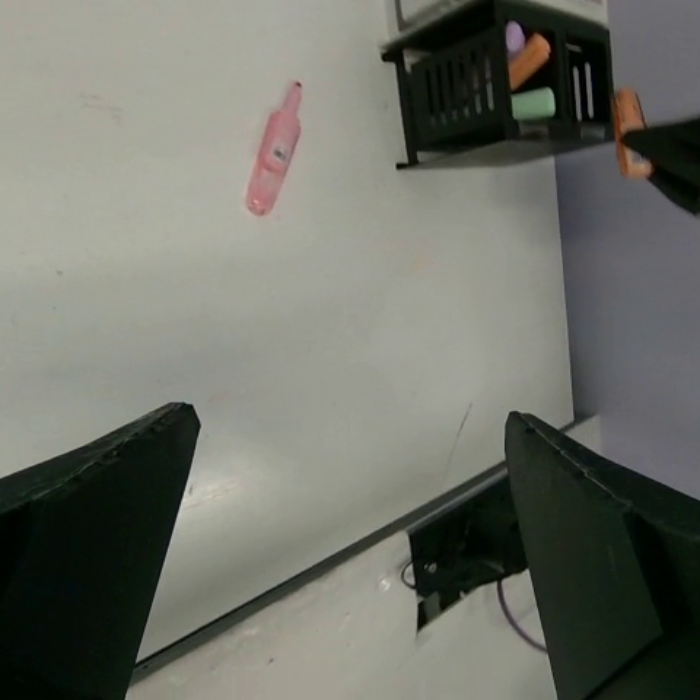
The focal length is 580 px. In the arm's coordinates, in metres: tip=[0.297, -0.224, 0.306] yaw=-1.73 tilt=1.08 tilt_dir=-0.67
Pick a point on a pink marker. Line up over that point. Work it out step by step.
Pink marker: pixel (280, 137)
Where the gripper would land: (57, 378)
Gap right in the image ≈ 0.155 m
Gap up in the image ≈ 0.189 m
Image right, in the arm's axes = (cos(yaw), sin(yaw)) = (cos(-1.73), sin(-1.73)) = (-0.159, -0.987)
Image up, in the arm's axes = (-sin(yaw), cos(yaw)) = (0.987, -0.159)
Move = gap right * image right + gap up * image up = 0.155 * (-0.159, -0.987) + 0.189 * (0.987, -0.159) = (0.162, -0.183) m
Target = tip + move = (0.297, -0.224) + (0.162, -0.183) = (0.459, -0.407) m
Length of the move = sqrt(0.162^2 + (-0.183)^2) = 0.244 m
Lined up already (within 0.02 m)? 0.244 >= 0.02, so no
